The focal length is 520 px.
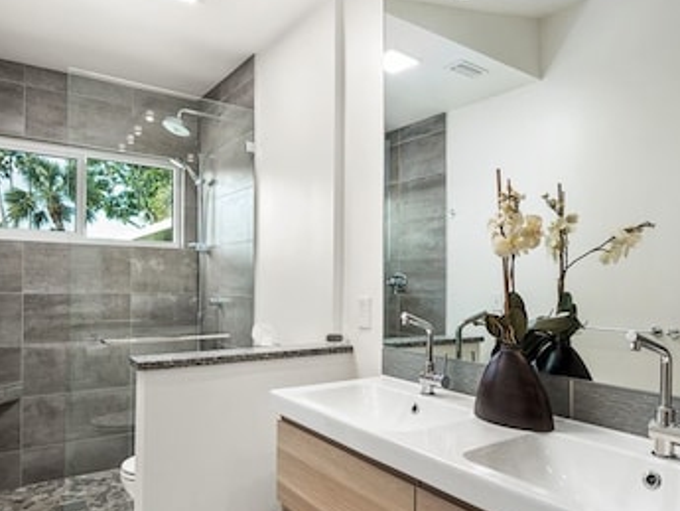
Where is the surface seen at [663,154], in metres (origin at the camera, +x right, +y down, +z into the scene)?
(0.85, -0.26, 1.29)

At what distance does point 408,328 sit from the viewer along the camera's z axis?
6.52ft

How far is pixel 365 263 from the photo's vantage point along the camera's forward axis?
7.24ft

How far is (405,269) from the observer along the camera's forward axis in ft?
6.65

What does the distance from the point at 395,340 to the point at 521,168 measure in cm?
82

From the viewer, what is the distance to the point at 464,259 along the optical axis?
1.84 meters

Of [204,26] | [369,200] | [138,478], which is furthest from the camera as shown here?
[204,26]

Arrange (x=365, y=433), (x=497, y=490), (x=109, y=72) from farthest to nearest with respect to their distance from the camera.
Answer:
(x=109, y=72), (x=365, y=433), (x=497, y=490)

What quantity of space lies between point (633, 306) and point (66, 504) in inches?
115

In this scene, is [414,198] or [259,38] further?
[259,38]

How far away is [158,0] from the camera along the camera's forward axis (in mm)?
2480

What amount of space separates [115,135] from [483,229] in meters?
2.11

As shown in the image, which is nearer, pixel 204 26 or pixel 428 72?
pixel 428 72

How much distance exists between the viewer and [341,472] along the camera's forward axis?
1386 mm

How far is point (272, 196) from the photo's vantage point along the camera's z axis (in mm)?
2808

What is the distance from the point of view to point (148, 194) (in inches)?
118

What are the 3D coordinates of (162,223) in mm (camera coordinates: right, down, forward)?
(-990, -174, 3029)

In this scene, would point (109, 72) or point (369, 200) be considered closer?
point (369, 200)

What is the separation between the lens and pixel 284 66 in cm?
276

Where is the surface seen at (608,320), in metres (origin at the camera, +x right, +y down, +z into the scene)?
(0.74, 0.18, 1.36)

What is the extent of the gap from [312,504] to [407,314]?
2.42 feet

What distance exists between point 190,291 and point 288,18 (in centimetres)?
155

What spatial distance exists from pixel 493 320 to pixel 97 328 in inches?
87.8
